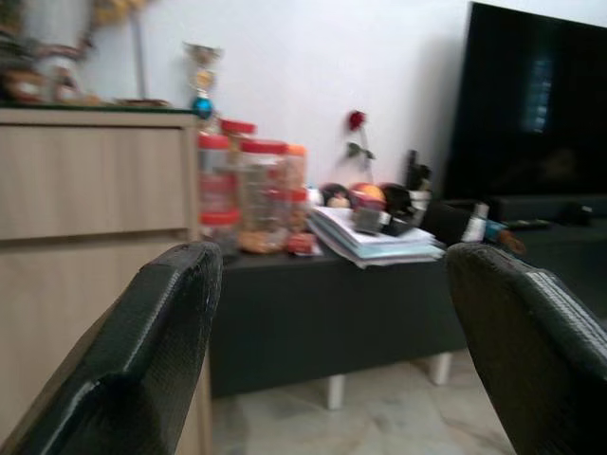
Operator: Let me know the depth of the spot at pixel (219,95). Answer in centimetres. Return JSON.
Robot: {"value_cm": 105.9}
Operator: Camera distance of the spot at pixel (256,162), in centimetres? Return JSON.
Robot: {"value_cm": 85.6}
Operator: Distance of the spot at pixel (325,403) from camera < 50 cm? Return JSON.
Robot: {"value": false}
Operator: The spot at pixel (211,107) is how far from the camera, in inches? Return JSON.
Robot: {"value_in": 40.3}
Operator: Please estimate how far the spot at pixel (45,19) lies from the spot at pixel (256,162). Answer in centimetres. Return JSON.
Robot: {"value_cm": 46.1}
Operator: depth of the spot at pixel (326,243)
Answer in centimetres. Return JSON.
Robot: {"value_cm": 96.1}
